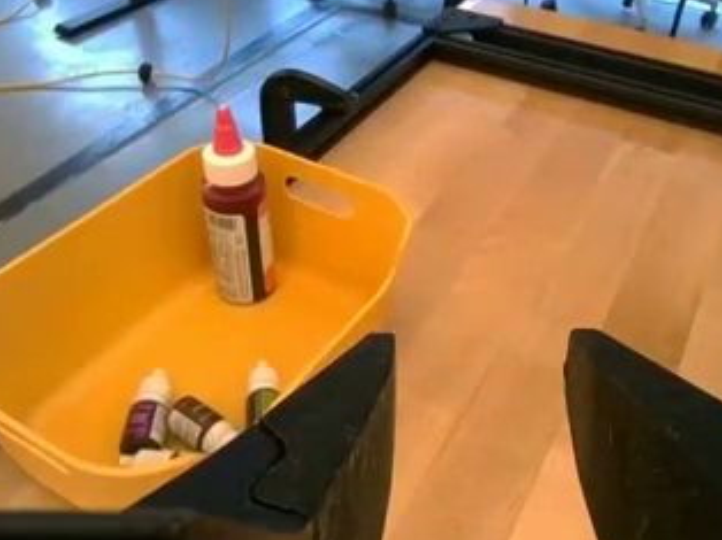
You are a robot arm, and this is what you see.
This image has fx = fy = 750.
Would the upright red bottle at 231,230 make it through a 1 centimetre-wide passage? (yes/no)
No

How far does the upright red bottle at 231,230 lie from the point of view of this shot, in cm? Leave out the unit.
40.7

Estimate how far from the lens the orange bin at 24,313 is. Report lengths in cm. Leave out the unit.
35.1

